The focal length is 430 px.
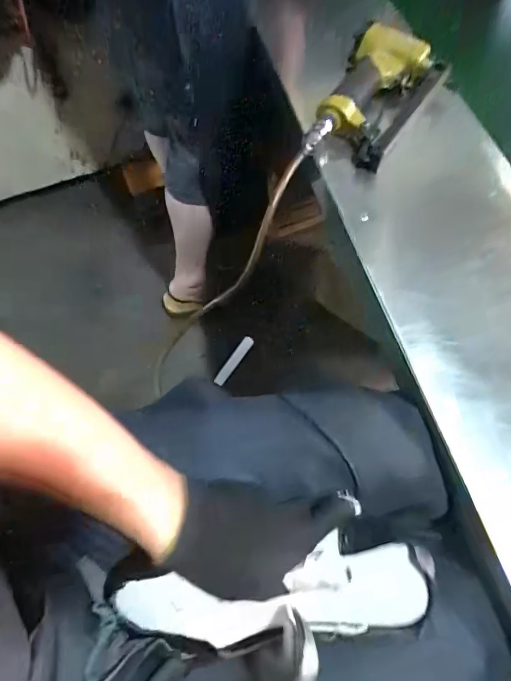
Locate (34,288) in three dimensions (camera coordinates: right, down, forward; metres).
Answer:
(-0.598, -0.141, 1.172)

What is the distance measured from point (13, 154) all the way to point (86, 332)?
0.571 metres

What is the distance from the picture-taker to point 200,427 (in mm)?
405

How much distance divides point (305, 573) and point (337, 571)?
2.4 cm

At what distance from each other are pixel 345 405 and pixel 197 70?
1.785 ft

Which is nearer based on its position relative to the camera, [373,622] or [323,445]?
[373,622]

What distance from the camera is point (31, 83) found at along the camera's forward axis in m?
1.034

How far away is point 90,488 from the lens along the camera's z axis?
28.1 cm

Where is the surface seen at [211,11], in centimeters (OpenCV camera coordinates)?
(-4.9, -36.3, 47.7)

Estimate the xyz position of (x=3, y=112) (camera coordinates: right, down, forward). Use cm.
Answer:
(-65.8, -59.5, 113.0)

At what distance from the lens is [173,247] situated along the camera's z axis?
1076 millimetres

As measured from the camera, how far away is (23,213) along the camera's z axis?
3.860ft

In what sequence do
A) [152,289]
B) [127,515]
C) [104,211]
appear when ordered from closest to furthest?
[127,515]
[104,211]
[152,289]

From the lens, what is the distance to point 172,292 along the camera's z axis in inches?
46.49

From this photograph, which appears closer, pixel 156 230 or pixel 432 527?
pixel 432 527

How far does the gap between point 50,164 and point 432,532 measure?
1.379m

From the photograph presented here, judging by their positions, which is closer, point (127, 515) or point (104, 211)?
point (127, 515)

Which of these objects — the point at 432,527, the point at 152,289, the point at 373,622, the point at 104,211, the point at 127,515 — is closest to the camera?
the point at 127,515

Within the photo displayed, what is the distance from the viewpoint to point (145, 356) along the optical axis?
129.0 cm

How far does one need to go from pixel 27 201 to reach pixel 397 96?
3.428 feet

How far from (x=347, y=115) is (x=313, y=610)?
1.657ft

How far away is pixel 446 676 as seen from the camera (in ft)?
1.070

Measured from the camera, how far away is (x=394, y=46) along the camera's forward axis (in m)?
0.546
